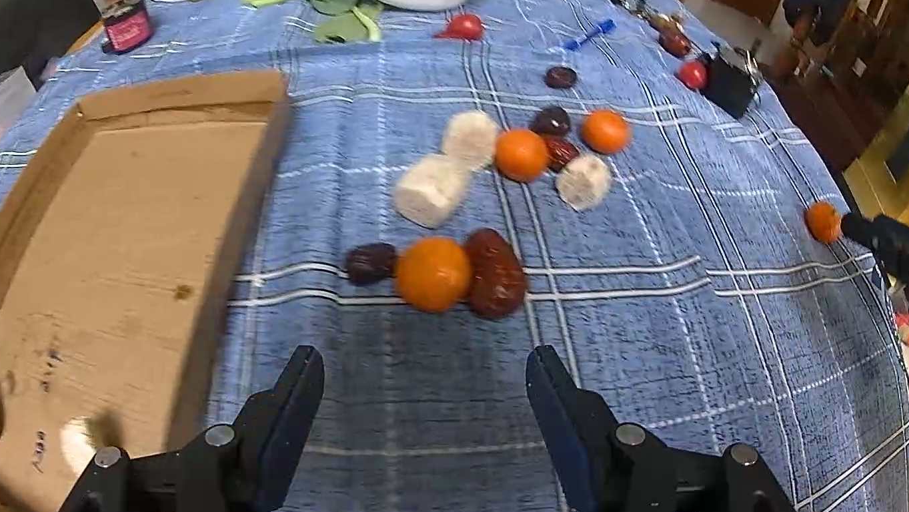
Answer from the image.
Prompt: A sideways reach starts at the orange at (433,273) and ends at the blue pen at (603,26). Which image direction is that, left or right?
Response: right

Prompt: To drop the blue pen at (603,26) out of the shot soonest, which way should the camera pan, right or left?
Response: left

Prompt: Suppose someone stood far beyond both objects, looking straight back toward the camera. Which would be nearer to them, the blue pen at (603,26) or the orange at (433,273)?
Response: the blue pen

